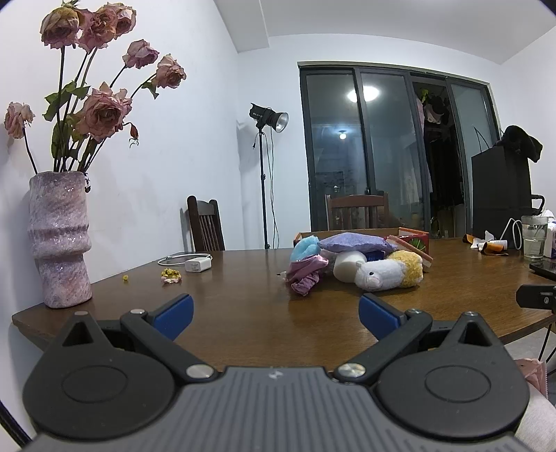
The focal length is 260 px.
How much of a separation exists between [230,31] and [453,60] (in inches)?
95.98

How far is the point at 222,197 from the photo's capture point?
1.70 m

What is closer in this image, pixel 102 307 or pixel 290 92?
pixel 102 307

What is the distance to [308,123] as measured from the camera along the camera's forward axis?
2283 millimetres

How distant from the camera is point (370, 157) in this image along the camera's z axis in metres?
2.25

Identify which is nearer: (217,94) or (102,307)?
(102,307)

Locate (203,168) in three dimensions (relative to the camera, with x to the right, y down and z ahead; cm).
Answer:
(-40.5, -35.7, 138.1)

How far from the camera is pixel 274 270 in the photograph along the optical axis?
2.006 feet

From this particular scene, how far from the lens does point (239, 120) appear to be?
2210 millimetres

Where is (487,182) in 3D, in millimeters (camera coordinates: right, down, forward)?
(733, -175, 671)

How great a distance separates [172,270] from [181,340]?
38.3 cm

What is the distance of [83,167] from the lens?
0.37 meters

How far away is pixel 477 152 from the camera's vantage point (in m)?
2.08

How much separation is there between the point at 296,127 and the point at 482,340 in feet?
7.73

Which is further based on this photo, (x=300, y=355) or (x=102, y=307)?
(x=102, y=307)

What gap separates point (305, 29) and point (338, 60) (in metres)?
0.49

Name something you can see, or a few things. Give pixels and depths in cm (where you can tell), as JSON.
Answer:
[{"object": "lilac cushion", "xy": [354, 242], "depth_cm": 44.7}, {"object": "light blue plush", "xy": [305, 248]}, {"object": "crumpled purple cloth", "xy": [306, 275], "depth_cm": 40.4}, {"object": "white roll", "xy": [348, 266], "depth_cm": 42.8}]

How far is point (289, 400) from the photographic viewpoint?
4.9cm
